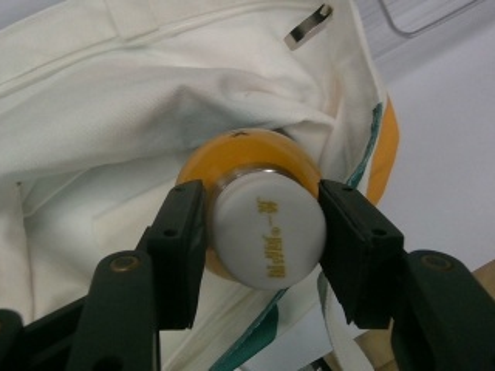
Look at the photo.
For the white screw cap, the width is 1.2 inches.
In this photo, of the cloth bag at (59, 118) and the bottle, the more distant one is the cloth bag.
The distance from the camera to the white screw cap is 3.5 inches.
